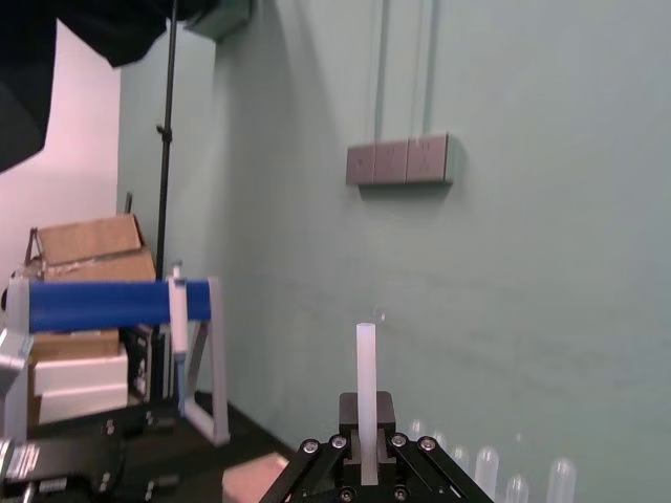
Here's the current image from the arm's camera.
How far away from the viewer does the spot at (377,177) sit?
Answer: About 2.8 ft
Please give distance of the spot at (419,159) from the spot at (66,405).
Answer: About 5.1 ft
Which one is farther, camera-wise: the spot at (66,405) or the spot at (105,68)?
Answer: The spot at (105,68)
Guess how far the spot at (558,233) is from the lens.
Answer: About 2.1 ft
Tell me if the spot at (203,69) is beyond 7 ft from the camera.
Answer: No
Which has the larger depth value, the spot at (419,159) or the spot at (48,191)?
Answer: The spot at (48,191)
